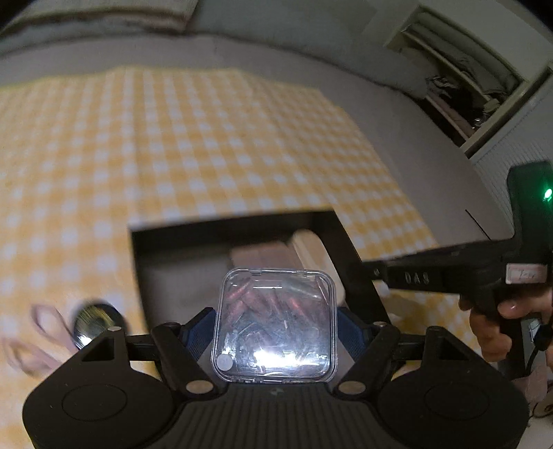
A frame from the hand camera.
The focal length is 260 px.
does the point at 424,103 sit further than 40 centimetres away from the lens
yes
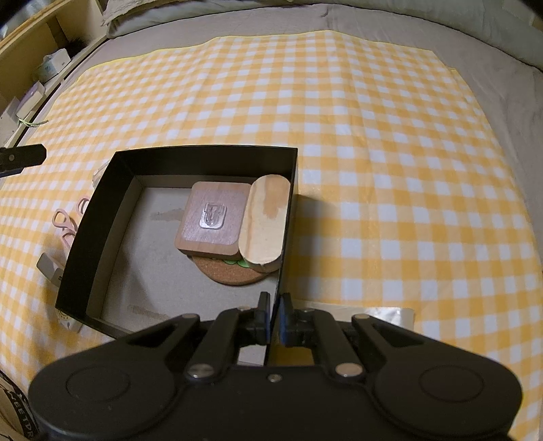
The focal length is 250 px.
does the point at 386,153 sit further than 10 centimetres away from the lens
yes
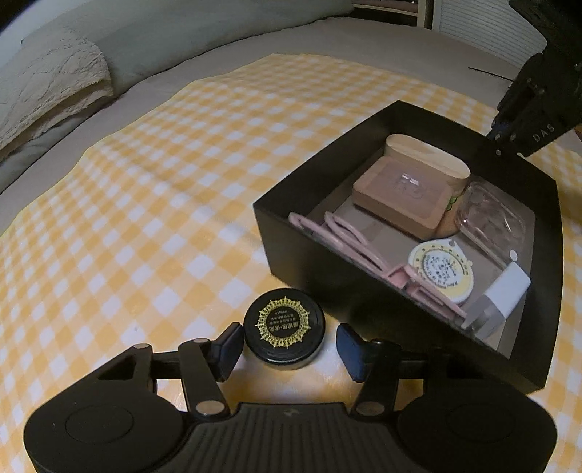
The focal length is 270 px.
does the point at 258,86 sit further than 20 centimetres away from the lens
yes
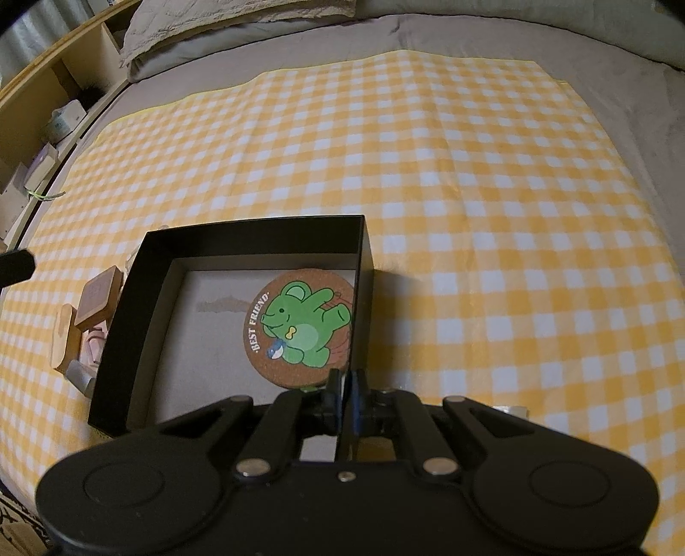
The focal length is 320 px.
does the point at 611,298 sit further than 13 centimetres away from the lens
yes
